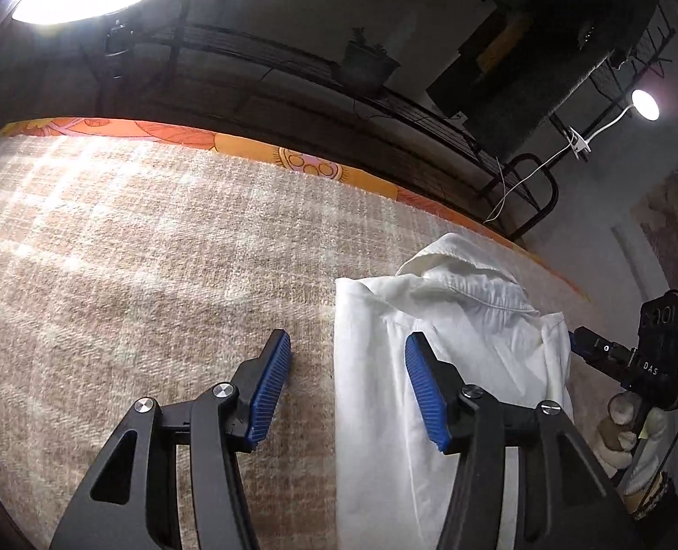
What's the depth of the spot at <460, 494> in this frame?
approximately 1.7 inches
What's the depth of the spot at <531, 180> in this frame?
approximately 42.3 inches
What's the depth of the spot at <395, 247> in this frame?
approximately 7.9 inches
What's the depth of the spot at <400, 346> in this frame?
approximately 5.9 inches
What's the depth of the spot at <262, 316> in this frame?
approximately 5.3 inches
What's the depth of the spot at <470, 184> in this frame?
approximately 50.8 inches
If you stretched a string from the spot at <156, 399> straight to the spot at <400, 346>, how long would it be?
approximately 5.0 inches
